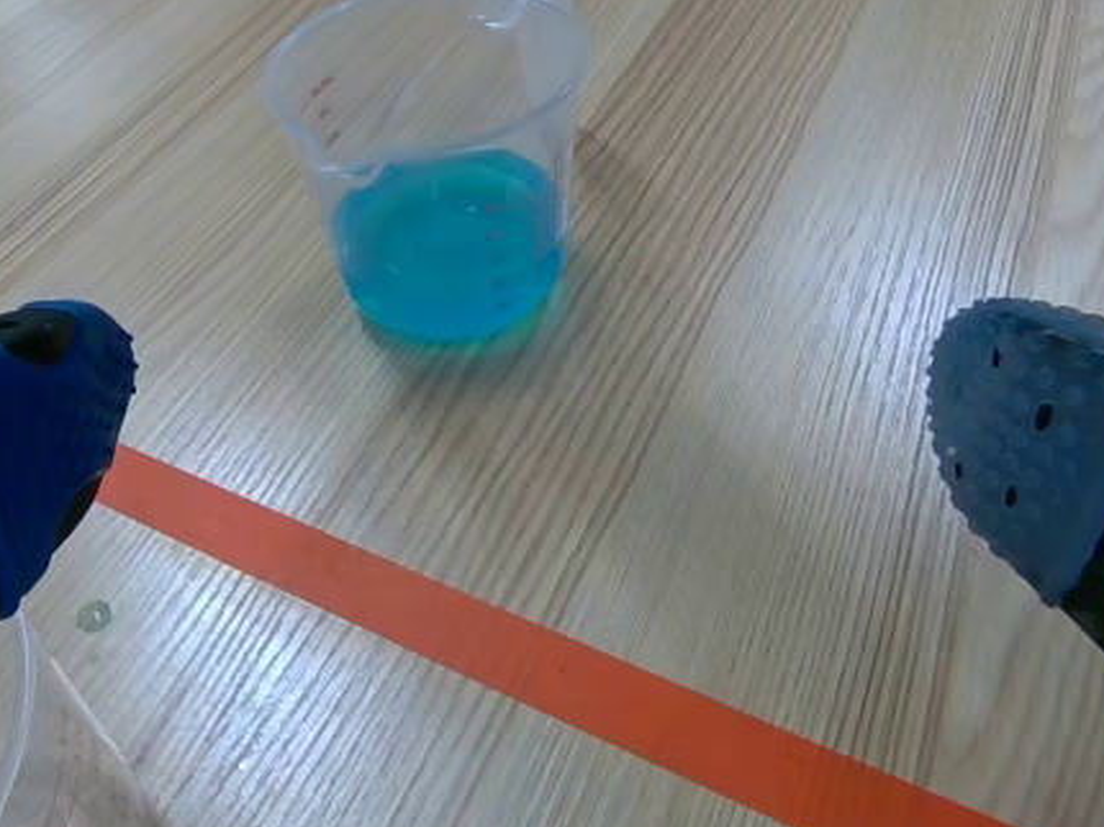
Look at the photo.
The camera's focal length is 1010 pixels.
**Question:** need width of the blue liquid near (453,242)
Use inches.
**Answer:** About 2.6 inches.

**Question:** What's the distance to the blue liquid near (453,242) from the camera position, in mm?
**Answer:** Estimated at 291 millimetres.

